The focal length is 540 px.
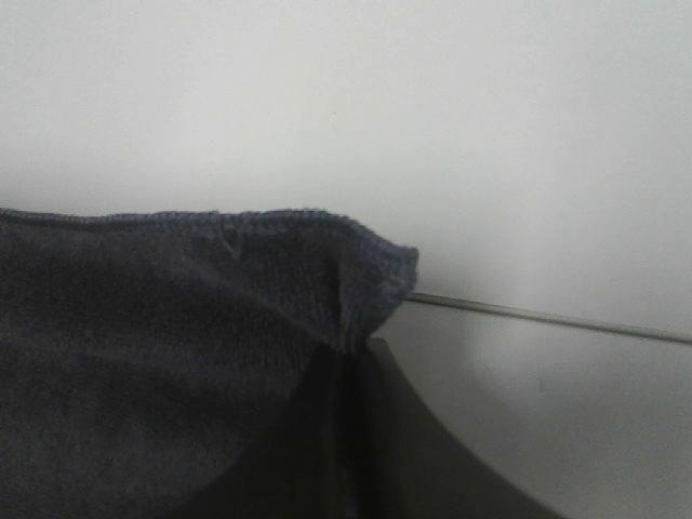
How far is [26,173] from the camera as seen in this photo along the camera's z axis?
0.786 ft

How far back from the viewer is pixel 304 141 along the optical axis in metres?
0.210

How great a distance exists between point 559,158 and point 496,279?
4.8 centimetres

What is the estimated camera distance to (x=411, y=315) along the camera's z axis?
0.173 m

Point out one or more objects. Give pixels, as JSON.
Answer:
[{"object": "towel", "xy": [346, 281]}]

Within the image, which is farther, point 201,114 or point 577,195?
point 201,114

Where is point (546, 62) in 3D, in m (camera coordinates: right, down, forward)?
(0.073, -0.065, 0.199)

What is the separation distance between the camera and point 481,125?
0.195 m

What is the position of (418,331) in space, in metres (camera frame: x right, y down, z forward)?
(0.023, 0.029, 0.171)

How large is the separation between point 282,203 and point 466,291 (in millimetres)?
74

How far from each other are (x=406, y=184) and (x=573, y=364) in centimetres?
7.9

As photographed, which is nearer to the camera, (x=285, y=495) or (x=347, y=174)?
(x=285, y=495)

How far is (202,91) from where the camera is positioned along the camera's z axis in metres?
0.233

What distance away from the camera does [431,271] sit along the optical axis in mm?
176

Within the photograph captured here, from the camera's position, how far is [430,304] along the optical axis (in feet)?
0.568

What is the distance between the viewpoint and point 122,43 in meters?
0.257

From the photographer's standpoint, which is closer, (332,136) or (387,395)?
(387,395)

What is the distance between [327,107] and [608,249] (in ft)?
0.374
